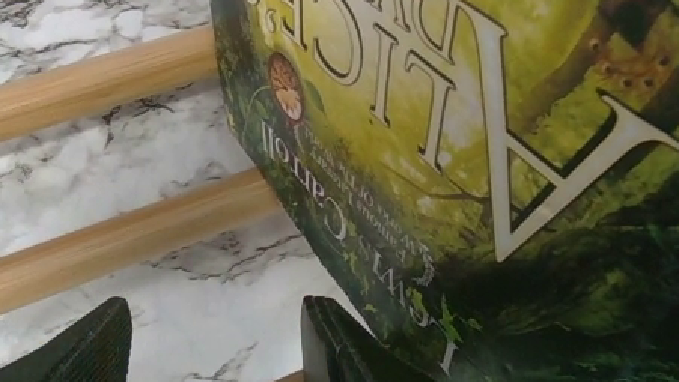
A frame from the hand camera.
Prompt: Tell me how far the end effector's fingertips are from the green-yellow book cover near x=548, y=66. Use millimetres. Digits only.
Response: 93

